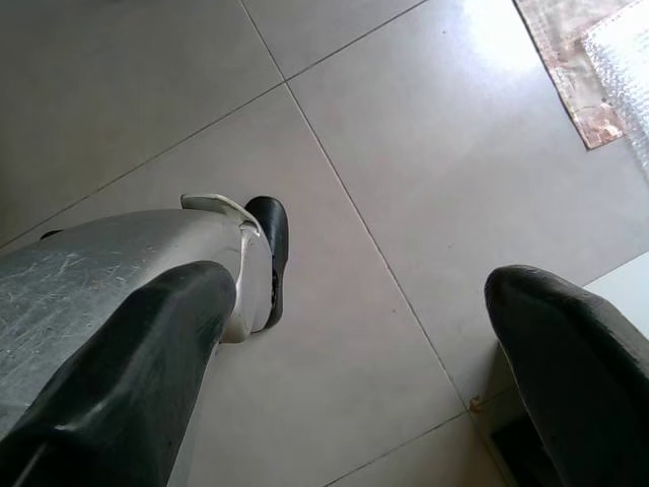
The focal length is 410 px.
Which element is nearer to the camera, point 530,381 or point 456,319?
point 530,381

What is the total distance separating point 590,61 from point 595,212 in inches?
8.98

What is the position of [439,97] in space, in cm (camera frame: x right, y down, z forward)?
(17.5, -21.6, 62.2)

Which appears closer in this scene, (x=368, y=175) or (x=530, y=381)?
(x=530, y=381)

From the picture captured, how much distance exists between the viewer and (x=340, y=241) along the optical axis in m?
0.638

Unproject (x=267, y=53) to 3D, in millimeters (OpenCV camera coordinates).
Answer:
(-86, -281, 616)

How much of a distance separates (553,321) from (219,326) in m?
0.072

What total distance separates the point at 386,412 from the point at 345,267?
245 mm

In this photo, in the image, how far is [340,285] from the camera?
64.2 cm

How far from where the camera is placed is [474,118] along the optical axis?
624mm

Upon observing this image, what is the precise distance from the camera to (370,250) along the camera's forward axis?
63.9 cm

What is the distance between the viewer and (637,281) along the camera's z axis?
59.0cm

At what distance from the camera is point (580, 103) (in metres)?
0.621

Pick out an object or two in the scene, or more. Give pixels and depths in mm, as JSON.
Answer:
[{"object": "tiled floor", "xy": [406, 183], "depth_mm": 631}]

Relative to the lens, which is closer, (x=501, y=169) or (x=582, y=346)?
(x=582, y=346)

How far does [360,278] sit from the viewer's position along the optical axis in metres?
0.642

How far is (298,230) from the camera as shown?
0.636 meters

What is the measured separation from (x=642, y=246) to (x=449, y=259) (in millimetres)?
302
